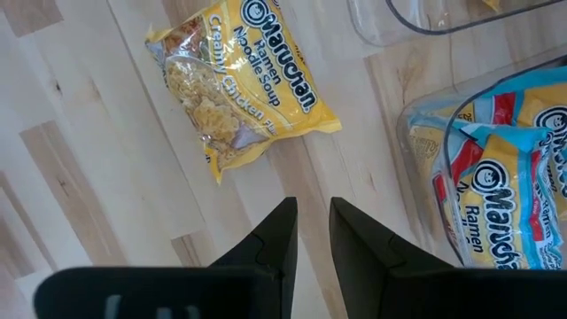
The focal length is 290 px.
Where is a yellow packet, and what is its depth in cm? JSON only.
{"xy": [236, 75], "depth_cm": 23.3}
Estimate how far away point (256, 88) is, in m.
0.24
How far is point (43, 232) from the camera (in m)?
0.29
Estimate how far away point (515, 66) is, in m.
0.27
